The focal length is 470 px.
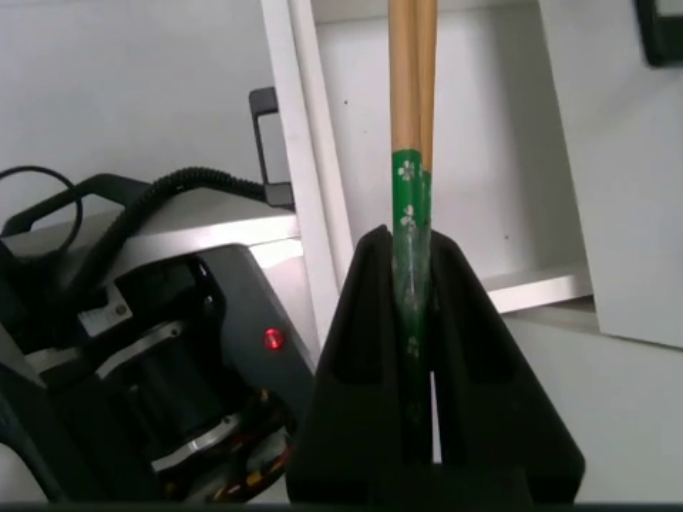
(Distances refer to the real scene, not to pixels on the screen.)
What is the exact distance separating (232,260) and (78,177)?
16.54 inches

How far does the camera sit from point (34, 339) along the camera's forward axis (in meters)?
0.556

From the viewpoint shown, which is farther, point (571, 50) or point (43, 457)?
point (571, 50)

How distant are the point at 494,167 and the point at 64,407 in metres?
0.427

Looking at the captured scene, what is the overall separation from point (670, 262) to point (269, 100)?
1.068ft

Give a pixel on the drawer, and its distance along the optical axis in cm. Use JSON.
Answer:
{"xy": [463, 157], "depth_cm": 48.6}

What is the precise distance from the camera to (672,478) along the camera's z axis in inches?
10.08

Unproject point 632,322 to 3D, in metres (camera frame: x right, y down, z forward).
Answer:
(0.177, 0.041, 0.270)

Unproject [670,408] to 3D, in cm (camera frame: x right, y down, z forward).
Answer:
(18.7, 8.7, 24.8)

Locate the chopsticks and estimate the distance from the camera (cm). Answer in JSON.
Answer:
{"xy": [411, 71], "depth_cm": 10.3}

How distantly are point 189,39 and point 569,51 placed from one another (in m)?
0.734

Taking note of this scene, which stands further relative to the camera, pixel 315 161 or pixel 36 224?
pixel 36 224

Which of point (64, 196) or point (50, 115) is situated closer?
point (64, 196)

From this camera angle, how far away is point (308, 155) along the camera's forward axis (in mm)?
306

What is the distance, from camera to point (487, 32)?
48.8 centimetres

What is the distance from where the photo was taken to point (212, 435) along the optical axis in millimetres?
624

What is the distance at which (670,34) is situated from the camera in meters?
0.201

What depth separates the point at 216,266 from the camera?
60.8 centimetres

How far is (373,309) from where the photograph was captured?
0.333ft
